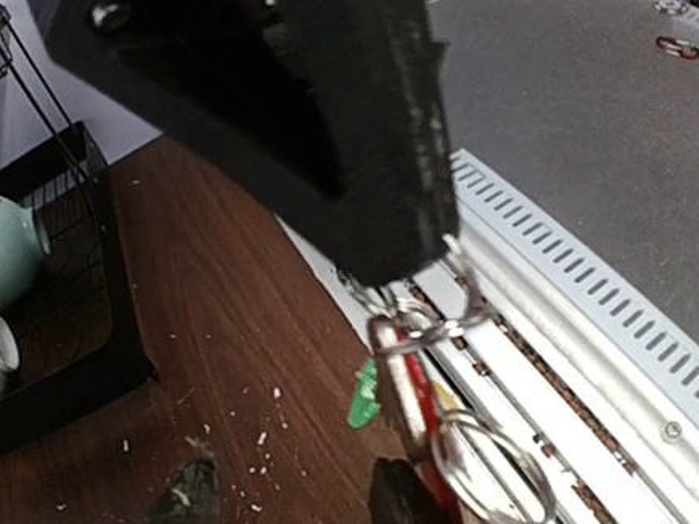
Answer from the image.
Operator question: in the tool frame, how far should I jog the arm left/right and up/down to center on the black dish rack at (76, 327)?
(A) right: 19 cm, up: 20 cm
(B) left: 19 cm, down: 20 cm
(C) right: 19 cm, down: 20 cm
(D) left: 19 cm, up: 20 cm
(B) left: 19 cm, down: 20 cm
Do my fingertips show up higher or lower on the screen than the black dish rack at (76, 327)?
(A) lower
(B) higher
(A) lower
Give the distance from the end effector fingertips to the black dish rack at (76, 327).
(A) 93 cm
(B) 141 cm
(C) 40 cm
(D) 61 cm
(C) 40 cm
